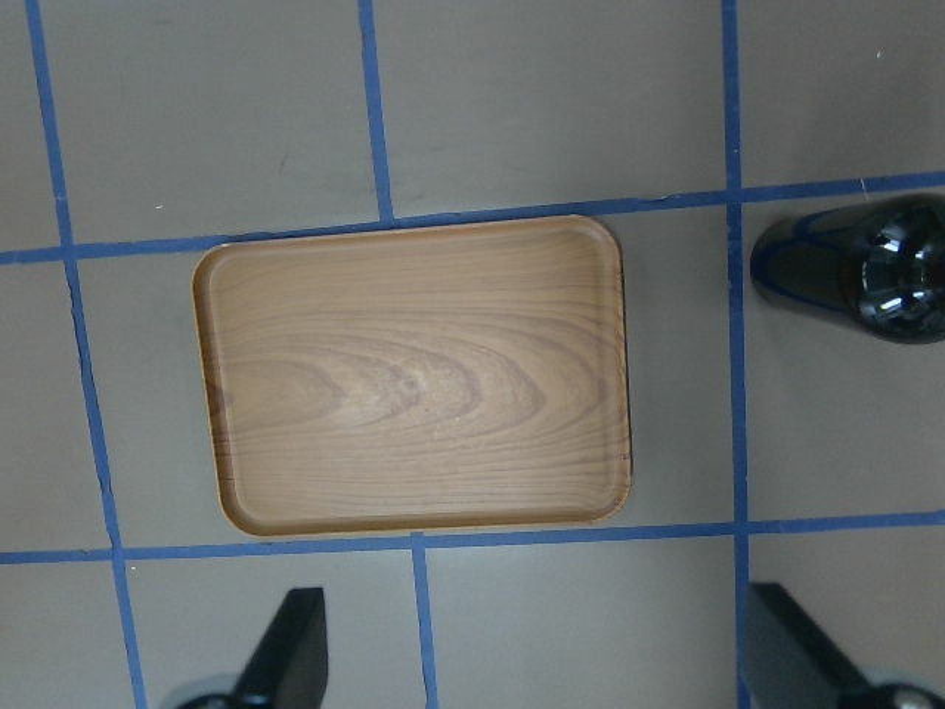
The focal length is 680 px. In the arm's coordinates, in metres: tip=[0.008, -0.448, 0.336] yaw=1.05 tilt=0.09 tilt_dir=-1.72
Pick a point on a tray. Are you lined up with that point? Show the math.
Tray: at (414, 378)
Spot straight below the gripper: (533, 370)
Error right in the picture: about -0.087 m
Error up in the picture: about -0.006 m
Picture right, in the arm's axes = (cos(yaw), sin(yaw)) = (cos(1.05), sin(1.05)) = (0.498, 0.867)
Picture up, in the arm's axes = (-sin(yaw), cos(yaw)) = (-0.867, 0.498)
Move = error right * picture right + error up * picture up = -0.087 * (0.498, 0.867) + (-0.006) * (-0.867, 0.498) = (-0.038, -0.078) m
New position = tip + move = (0.008, -0.448) + (-0.038, -0.078) = (-0.030, -0.526) m
Length of the move = sqrt((-0.038)^2 + (-0.078)^2) = 0.087 m
Lined up (within 0.02 m)? 0.087 >= 0.02, so no
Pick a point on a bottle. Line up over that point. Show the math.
Bottle: at (873, 265)
Spot straight below the gripper: (533, 370)
Error right in the picture: about 0.160 m
Error up in the picture: about 0.076 m
Picture right, in the arm's axes = (cos(yaw), sin(yaw)) = (cos(1.05), sin(1.05)) = (0.498, 0.867)
Picture up, in the arm's axes = (-sin(yaw), cos(yaw)) = (-0.867, 0.498)
Move = error right * picture right + error up * picture up = 0.160 * (0.498, 0.867) + 0.076 * (-0.867, 0.498) = (0.014, 0.177) m
New position = tip + move = (0.008, -0.448) + (0.014, 0.177) = (0.022, -0.271) m
Length of the move = sqrt(0.014^2 + 0.177^2) = 0.178 m
Lined up to begin with (within 0.02 m)? 0.178 >= 0.02, so no
